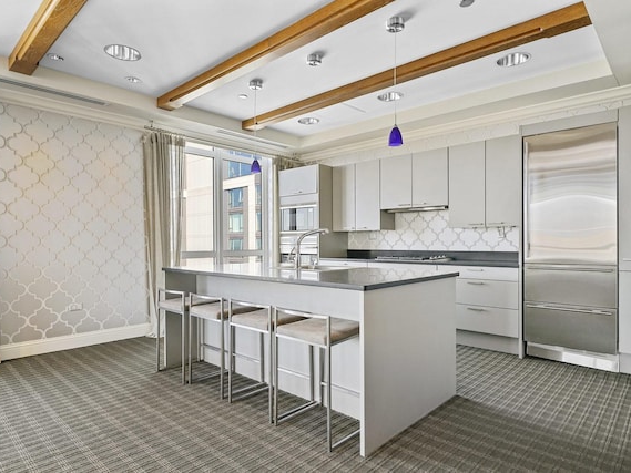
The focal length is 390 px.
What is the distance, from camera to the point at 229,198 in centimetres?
600

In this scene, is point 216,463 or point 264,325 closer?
point 216,463

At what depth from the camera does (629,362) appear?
10.9 feet

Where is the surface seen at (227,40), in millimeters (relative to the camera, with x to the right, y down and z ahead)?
(-711, -1595, 3197)

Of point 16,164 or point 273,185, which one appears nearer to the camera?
point 16,164

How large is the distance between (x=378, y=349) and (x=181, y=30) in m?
2.76

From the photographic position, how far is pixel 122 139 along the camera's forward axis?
4.74 m

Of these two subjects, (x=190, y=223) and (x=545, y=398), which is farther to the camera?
(x=190, y=223)

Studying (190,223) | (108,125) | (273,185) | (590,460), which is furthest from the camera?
(273,185)

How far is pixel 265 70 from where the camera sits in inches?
148

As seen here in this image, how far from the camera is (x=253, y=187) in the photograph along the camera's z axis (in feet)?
20.8

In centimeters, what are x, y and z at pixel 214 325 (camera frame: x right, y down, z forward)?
(-95, 84, 371)

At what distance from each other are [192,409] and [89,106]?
347 cm

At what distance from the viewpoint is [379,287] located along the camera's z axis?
2205 mm

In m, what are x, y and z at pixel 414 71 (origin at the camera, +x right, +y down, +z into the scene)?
(0.89, -1.49, 3.53)

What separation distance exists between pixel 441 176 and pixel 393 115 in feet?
3.32

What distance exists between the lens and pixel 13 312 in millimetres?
3961

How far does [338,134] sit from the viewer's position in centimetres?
567

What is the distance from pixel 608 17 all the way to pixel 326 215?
13.2 feet

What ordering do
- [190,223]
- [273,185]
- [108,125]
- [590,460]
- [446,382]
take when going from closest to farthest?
1. [590,460]
2. [446,382]
3. [108,125]
4. [190,223]
5. [273,185]

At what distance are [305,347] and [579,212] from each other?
2.74 metres

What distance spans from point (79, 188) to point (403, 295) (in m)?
3.84

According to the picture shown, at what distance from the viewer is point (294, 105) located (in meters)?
4.63
